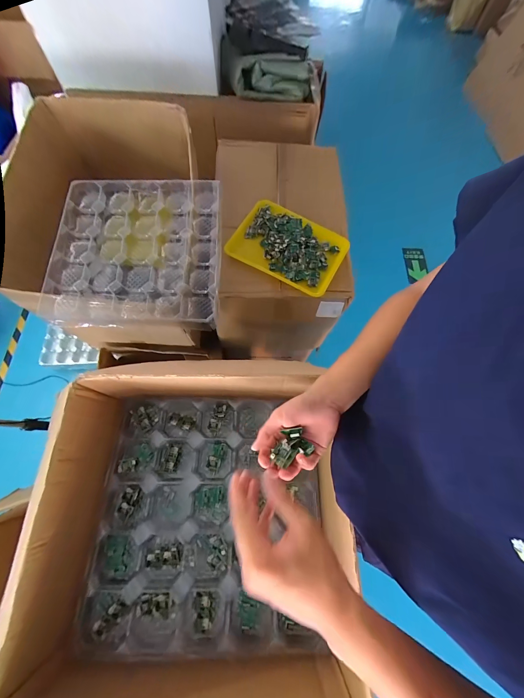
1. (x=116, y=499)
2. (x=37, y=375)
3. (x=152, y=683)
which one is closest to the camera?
(x=152, y=683)

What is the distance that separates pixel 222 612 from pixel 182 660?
75mm

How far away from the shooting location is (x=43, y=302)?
0.64m

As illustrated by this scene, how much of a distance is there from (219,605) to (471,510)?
1.501ft

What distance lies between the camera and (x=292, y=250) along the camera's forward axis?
785mm

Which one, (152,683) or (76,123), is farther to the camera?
(76,123)

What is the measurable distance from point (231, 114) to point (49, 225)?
0.82 m

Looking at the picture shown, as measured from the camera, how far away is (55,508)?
388mm

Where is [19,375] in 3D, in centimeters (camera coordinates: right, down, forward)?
(-125.9, 13.9, 137.0)

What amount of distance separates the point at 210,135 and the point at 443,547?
1.41 metres

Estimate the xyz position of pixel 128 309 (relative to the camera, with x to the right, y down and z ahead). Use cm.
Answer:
(-33.2, -9.8, 65.4)

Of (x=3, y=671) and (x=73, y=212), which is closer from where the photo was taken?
(x=3, y=671)

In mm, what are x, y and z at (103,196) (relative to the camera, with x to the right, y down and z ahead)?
(-418, -402, 695)

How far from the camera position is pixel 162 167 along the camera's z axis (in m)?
0.88

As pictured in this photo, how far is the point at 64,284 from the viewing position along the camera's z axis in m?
0.64

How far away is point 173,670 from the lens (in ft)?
1.29

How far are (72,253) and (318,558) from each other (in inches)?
31.10

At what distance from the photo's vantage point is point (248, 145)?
92.0 cm

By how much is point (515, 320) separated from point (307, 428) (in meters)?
0.28

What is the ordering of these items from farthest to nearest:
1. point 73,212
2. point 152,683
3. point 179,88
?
point 179,88
point 73,212
point 152,683

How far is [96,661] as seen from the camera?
15.55 inches

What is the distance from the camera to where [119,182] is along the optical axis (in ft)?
2.25
